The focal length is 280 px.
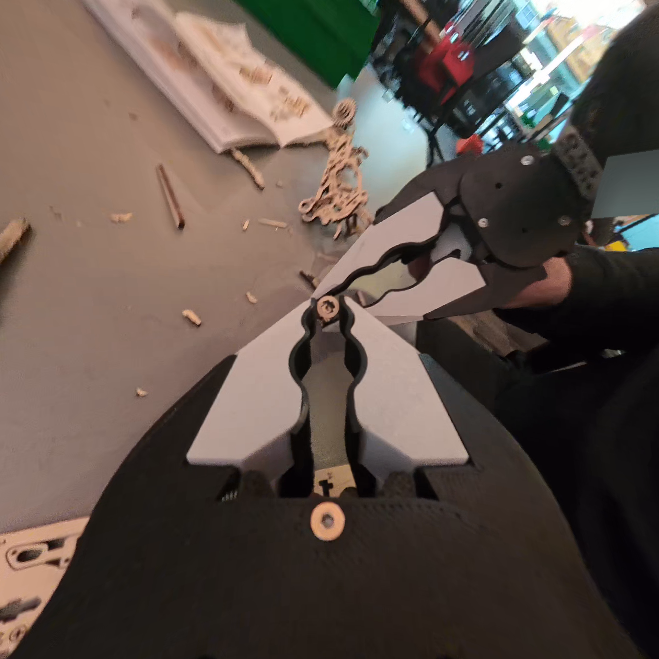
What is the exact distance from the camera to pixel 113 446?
12.1cm

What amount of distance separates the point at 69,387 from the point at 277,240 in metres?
0.165

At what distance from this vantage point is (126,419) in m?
0.128

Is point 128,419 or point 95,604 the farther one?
point 128,419

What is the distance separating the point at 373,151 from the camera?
43.9cm

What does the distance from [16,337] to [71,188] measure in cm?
9.3

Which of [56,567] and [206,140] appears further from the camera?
[206,140]

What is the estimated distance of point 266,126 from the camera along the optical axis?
0.875ft

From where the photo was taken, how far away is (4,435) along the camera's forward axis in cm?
10.5

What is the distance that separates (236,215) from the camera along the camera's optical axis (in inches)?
8.60

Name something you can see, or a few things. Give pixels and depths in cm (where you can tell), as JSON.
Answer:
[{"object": "open instruction booklet", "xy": [228, 82]}, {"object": "partly built wooden model", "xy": [338, 178], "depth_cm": 27.2}]

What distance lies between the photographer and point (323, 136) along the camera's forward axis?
34.7 cm

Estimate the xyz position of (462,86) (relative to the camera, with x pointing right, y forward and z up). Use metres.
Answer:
(0.958, 1.987, 1.748)

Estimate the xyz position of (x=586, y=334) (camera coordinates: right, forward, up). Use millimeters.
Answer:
(240, 259, -5)

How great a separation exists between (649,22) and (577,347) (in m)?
0.293

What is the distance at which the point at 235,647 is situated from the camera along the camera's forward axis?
0.037 m

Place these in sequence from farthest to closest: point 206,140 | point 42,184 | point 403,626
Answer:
1. point 206,140
2. point 42,184
3. point 403,626

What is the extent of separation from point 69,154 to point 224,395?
0.636 feet
